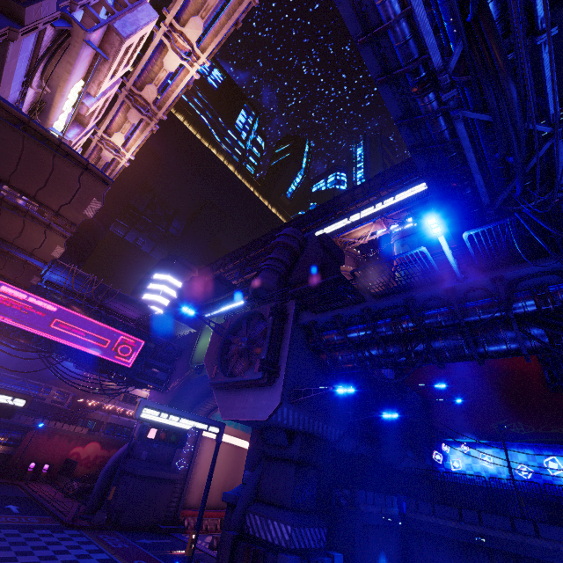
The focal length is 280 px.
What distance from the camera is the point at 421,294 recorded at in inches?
450

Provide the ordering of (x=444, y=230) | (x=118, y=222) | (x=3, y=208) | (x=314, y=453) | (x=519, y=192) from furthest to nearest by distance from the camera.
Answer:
(x=118, y=222) → (x=444, y=230) → (x=314, y=453) → (x=3, y=208) → (x=519, y=192)

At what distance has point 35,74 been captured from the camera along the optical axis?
32.1ft

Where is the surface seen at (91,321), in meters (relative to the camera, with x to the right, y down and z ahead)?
(-16.99, 3.57, 25.11)

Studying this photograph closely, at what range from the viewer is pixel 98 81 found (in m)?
12.3

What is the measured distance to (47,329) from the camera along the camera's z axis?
23.1 meters

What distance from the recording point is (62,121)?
1374 centimetres

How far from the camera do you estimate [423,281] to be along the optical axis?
1157 cm

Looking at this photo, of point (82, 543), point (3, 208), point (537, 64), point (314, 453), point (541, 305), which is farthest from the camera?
point (82, 543)

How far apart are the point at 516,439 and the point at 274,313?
74.3 ft

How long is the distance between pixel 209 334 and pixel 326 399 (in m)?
16.5

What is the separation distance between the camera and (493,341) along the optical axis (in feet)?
35.6

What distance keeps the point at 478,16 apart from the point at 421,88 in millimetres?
5466

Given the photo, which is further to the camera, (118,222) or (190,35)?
(118,222)

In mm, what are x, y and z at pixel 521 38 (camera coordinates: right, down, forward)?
(2646, -2685, 3107)

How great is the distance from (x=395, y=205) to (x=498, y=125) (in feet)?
125

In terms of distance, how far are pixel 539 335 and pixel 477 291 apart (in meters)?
2.39

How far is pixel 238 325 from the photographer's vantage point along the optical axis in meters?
16.9

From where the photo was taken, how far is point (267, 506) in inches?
532

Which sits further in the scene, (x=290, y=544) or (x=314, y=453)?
(x=314, y=453)

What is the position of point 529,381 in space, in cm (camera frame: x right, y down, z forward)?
(2047, 825, 2327)

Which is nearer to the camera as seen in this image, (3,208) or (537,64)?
(537,64)

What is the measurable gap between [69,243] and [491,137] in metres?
69.5
